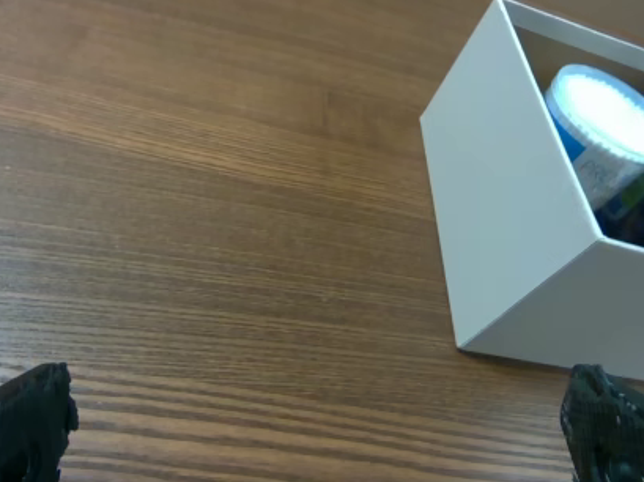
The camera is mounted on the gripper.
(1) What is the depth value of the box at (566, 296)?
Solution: 222 millimeters
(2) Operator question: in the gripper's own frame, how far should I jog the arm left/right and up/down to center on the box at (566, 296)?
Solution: right by 107 millimeters, then down by 60 millimeters
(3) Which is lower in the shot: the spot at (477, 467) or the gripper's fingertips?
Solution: the spot at (477, 467)
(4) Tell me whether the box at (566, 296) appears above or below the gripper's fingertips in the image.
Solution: above
